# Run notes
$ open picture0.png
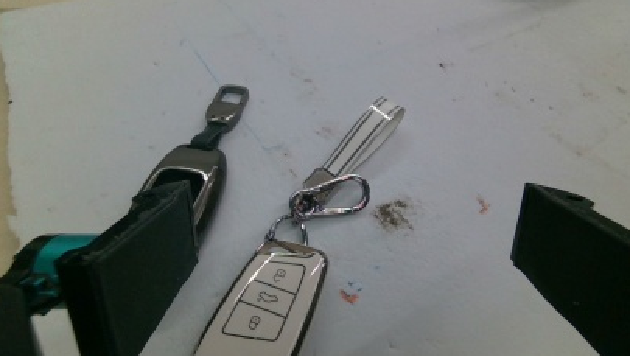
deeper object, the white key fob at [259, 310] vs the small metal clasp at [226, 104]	The small metal clasp
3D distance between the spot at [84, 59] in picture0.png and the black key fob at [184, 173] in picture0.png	17 centimeters
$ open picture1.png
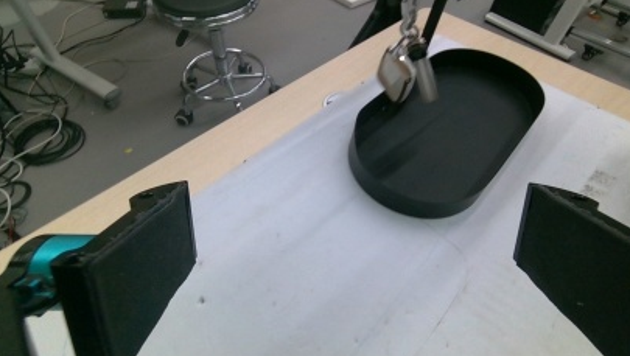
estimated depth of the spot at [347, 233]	32 centimeters
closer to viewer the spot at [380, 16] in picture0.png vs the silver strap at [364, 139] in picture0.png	The silver strap at [364, 139] in picture0.png
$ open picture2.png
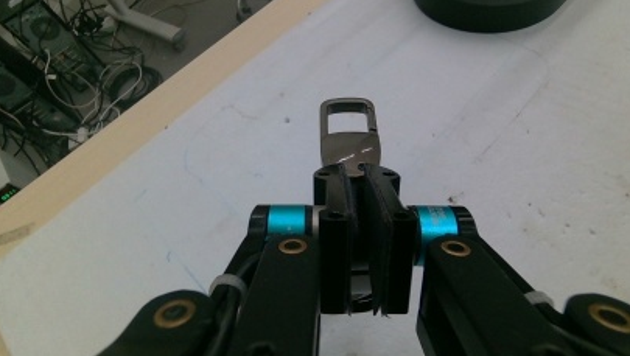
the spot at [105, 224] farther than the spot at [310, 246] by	22 centimeters
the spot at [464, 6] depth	30 centimeters
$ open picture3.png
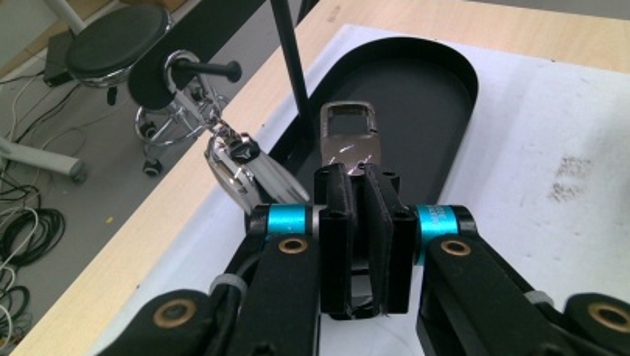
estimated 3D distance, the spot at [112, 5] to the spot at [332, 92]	232 centimeters
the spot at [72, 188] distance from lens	130 centimeters
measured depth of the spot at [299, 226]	9 centimeters
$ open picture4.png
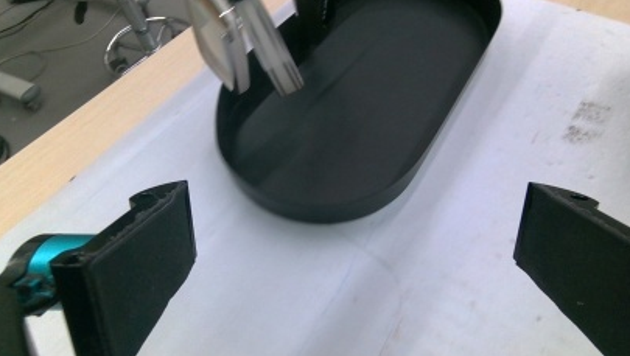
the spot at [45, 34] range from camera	140 centimeters
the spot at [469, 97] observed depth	27 centimeters
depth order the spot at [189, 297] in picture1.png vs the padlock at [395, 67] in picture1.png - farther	The padlock at [395, 67] in picture1.png
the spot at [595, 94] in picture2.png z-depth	26 centimeters
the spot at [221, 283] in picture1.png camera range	28 centimeters
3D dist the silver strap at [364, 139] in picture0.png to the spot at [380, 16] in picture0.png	18 centimeters
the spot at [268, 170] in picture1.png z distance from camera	36 centimeters
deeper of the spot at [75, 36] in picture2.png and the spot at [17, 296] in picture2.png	The spot at [75, 36] in picture2.png
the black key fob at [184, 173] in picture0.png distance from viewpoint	18 centimeters
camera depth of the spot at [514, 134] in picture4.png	25 centimeters
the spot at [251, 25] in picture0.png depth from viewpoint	30 centimeters
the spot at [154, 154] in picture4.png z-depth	26 centimeters
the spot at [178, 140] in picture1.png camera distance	125 centimeters
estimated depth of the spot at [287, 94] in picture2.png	32 centimeters
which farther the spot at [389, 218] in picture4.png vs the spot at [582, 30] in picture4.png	The spot at [582, 30] in picture4.png
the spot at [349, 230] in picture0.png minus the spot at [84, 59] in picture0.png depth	-8 centimeters
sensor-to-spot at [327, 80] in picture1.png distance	49 centimeters
